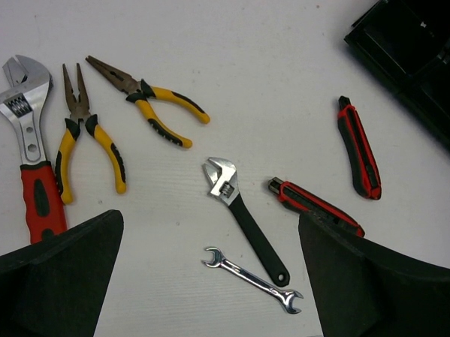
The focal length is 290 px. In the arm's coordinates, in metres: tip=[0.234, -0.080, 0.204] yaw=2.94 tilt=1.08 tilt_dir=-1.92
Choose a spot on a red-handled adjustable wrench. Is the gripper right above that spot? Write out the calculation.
Red-handled adjustable wrench: at (32, 150)
Where the gripper would land: (169, 226)
Error right in the image ≈ -0.150 m
Error up in the image ≈ 0.081 m
Image right, in the arm's axes = (cos(yaw), sin(yaw)) = (cos(2.94), sin(2.94)) = (-0.980, 0.200)
Image up, in the arm's axes = (-sin(yaw), cos(yaw)) = (-0.200, -0.980)
Move = error right * image right + error up * image up = -0.150 * (-0.980, 0.200) + 0.081 * (-0.200, -0.980) = (0.131, -0.109) m
Target = tip + move = (0.234, -0.080) + (0.131, -0.109) = (0.365, -0.189) m
Length of the move = sqrt(0.131^2 + (-0.109)^2) = 0.170 m
Lined up (within 0.02 m)? 0.170 >= 0.02, so no
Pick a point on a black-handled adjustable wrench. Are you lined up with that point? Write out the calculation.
Black-handled adjustable wrench: at (246, 218)
Where the gripper would land: (169, 226)
Error right in the image ≈ 0.095 m
Error up in the image ≈ 0.010 m
Image right, in the arm's axes = (cos(yaw), sin(yaw)) = (cos(2.94), sin(2.94)) = (-0.980, 0.200)
Image up, in the arm's axes = (-sin(yaw), cos(yaw)) = (-0.200, -0.980)
Move = error right * image right + error up * image up = 0.095 * (-0.980, 0.200) + 0.010 * (-0.200, -0.980) = (-0.095, 0.009) m
Target = tip + move = (0.234, -0.080) + (-0.095, 0.009) = (0.139, -0.071) m
Length of the move = sqrt((-0.095)^2 + 0.009^2) = 0.095 m
Lined up (within 0.02 m)? 0.095 >= 0.02, so no
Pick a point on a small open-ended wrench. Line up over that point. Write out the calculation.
Small open-ended wrench: at (254, 279)
Where the gripper would land: (169, 226)
Error right in the image ≈ 0.107 m
Error up in the image ≈ -0.066 m
Image right, in the arm's axes = (cos(yaw), sin(yaw)) = (cos(2.94), sin(2.94)) = (-0.980, 0.200)
Image up, in the arm's axes = (-sin(yaw), cos(yaw)) = (-0.200, -0.980)
Move = error right * image right + error up * image up = 0.107 * (-0.980, 0.200) + (-0.066) * (-0.200, -0.980) = (-0.092, 0.086) m
Target = tip + move = (0.234, -0.080) + (-0.092, 0.086) = (0.142, 0.006) m
Length of the move = sqrt((-0.092)^2 + 0.086^2) = 0.126 m
Lined up already (within 0.02 m)? 0.126 >= 0.02, so no
